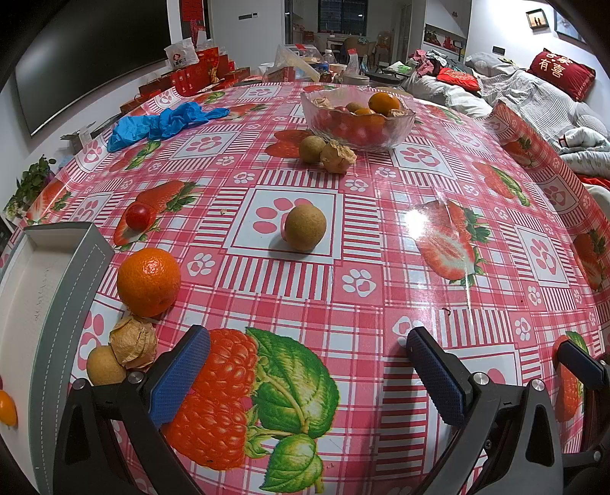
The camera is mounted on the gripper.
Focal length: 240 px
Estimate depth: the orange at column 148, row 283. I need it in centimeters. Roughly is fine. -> 10 cm
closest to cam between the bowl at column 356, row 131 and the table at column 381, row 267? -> the table
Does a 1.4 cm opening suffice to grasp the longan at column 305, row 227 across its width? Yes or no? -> no
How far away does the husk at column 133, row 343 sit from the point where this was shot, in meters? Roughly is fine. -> 0.09 m
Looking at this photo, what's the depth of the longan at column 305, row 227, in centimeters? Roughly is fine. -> 13 cm
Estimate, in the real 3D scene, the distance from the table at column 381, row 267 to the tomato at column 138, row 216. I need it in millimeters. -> 184 mm
